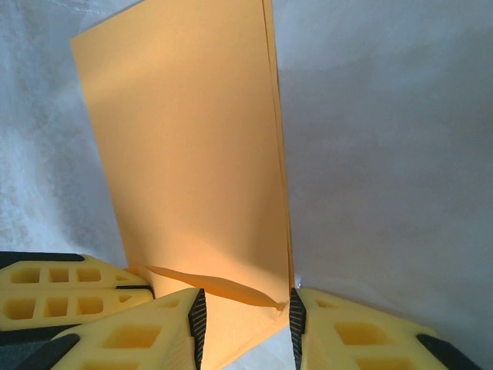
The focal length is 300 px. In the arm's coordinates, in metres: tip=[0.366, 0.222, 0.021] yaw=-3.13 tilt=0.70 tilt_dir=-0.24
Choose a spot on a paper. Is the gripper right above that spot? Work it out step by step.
Paper: pixel (179, 75)
Spot straight below the gripper: (267, 287)
Offset right in the image ~ -0.037 m
Offset up in the image ~ 0.068 m
Image right, in the arm's axes = (cos(yaw), sin(yaw)) = (cos(-3.13), sin(-3.13)) = (-1.000, -0.012)
Image up, in the arm's axes = (-sin(yaw), cos(yaw)) = (0.012, -1.000)
Move = offset right * image right + offset up * image up = -0.037 * (-1.000, -0.012) + 0.068 * (0.012, -1.000) = (0.038, -0.068) m
Target = tip + move = (0.366, 0.222) + (0.038, -0.068) = (0.404, 0.154) m
Length of the move = sqrt(0.038**2 + (-0.068)**2) = 0.078 m
Lined up (within 0.02 m)? 0.078 >= 0.02, so no
